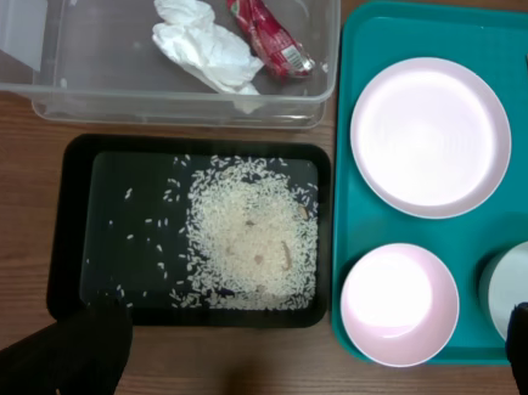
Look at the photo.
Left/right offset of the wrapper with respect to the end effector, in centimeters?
6.4 to the left
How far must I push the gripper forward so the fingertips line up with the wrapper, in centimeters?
39.9
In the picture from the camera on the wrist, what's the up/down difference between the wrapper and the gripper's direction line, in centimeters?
3.2 up
